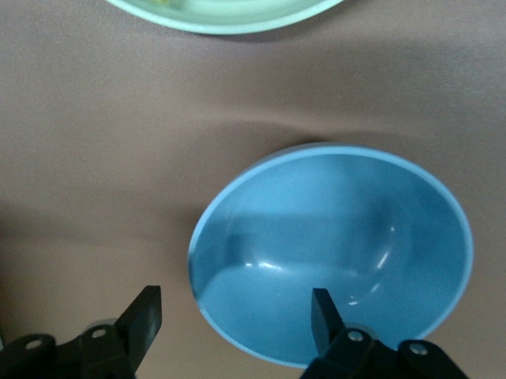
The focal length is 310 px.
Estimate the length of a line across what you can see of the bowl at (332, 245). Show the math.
Physical span ≈ 13.1 cm
Edge pixels: (189, 282), (467, 220)
Span in the image = √((467 - 189)² + (282 - 220)²) = 285 px
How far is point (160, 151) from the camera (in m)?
0.181
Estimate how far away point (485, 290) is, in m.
0.213
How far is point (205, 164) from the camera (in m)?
0.184
